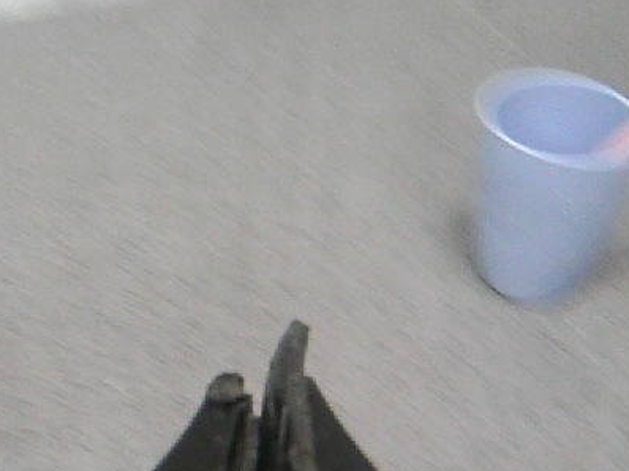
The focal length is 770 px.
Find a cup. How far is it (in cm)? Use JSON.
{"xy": [552, 185], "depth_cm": 37.1}
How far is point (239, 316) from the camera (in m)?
0.43
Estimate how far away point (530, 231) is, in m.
0.40
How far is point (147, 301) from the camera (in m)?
0.44
